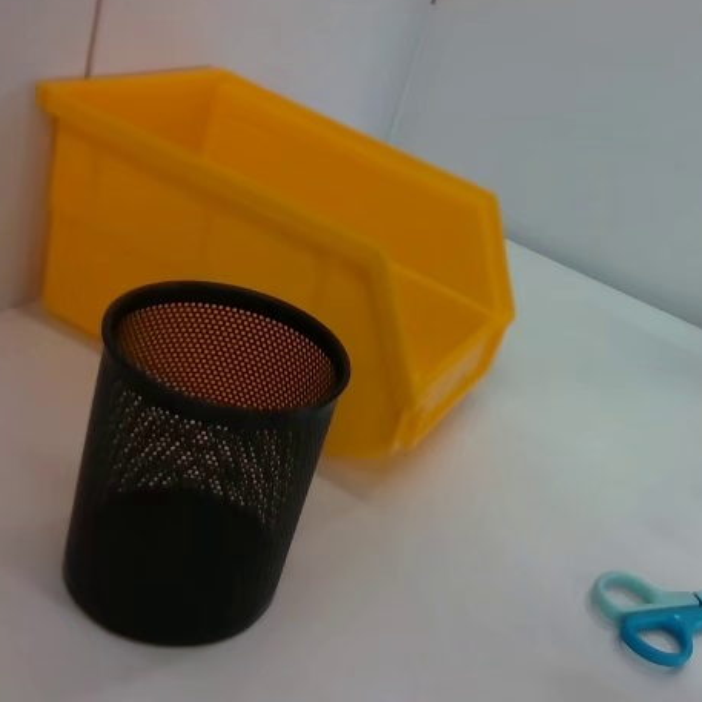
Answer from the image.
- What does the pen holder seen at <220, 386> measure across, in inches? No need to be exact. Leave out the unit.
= 3
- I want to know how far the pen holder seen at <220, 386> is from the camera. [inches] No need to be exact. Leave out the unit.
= 14
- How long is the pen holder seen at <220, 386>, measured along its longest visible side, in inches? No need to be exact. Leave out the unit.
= 5
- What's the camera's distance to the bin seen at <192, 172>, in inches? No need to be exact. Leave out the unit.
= 16
